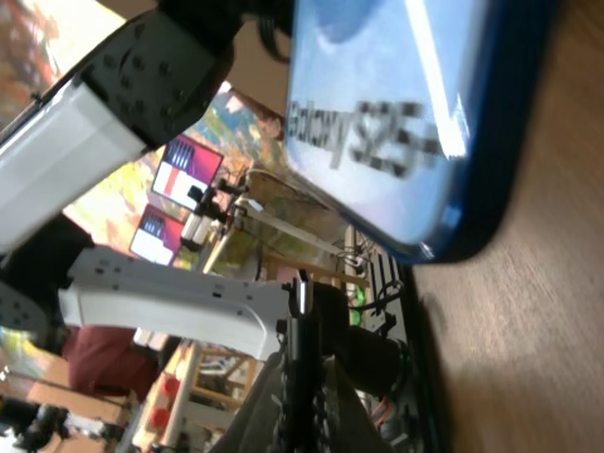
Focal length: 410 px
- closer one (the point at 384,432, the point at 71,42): the point at 384,432
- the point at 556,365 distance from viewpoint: 0.31m
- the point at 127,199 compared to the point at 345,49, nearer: the point at 345,49
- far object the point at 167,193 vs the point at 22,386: the point at 22,386
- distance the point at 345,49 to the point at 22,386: 4.18m
